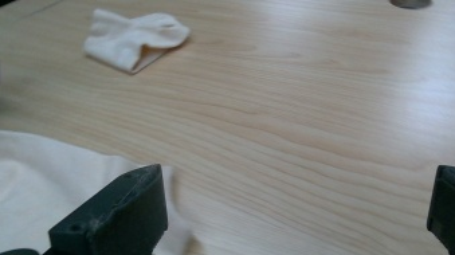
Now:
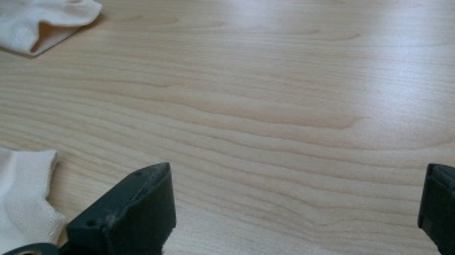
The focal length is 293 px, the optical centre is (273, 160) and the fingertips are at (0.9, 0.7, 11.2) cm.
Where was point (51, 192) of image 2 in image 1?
[174, 204]
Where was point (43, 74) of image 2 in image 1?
[144, 91]
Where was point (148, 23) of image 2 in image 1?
[228, 48]
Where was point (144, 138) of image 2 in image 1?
[241, 162]
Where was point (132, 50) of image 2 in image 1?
[218, 75]
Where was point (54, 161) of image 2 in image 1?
[172, 176]
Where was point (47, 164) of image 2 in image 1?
[168, 178]
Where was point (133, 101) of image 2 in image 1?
[226, 125]
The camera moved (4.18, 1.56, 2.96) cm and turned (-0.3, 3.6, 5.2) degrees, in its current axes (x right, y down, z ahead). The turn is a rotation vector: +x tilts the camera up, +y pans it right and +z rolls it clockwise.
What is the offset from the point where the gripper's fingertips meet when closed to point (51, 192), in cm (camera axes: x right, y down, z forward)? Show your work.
Same point in image 1: (174, 204)
Lens distortion: small
Without the rotation = (174, 204) rotated by (0.3, -3.6, -5.2) degrees = (158, 213)
Shift in x = 158 - 51 = 107 px
Pixels from centre = 158 - 273 = -115 px
Depth = (focal length * move right - pixels from centre * move ahead) / shift = (293 * 4.18 - (-115) * 2.96) / 107 = (1224.74 - (-340.4)) / 107 = 1565.14 / 107 = 14.6 cm
Right of the camera = (x - centre x) * depth / focal length = (51 - 273) * 14.6 / 293 = -11.1 cm
Down from the camera = (y - centre y) * depth / focal length = (192 - 160) * 14.6 / 293 = 1.6 cm
Offset = (right, down, depth) - fingertips = (-11.1, 1.6, 14.6) - (0.9, 0.7, 11.2) = (-12.0, 0.9, 3.4) cm
Between the fingers? no
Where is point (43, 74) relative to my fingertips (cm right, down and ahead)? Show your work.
Same point in image 1: (144, 91)
Lens distortion: small
Without the rotation = (144, 91) rotated by (0.3, -3.6, -5.2) degrees = (115, 100)
Shift in x = 115 - 43 = 72 px
Pixels from centre = 115 - 273 = -158 px
Depth = (focal length * move right - pixels from centre * move ahead) / shift = (293 * 4.18 - (-158) * 2.96) / 72 = (1224.74 - (-467.68)) / 72 = 1692.42 / 72 = 23.5 cm
Right of the camera ~ -18.6 cm
Down from the camera ~ -7.0 cm
Offset = (right, down, depth) - fingertips = (-18.6, -7.0, 23.5) - (0.9, 0.7, 11.2) = (-19.5, -7.7, 12.3) cm
Between the fingers? no
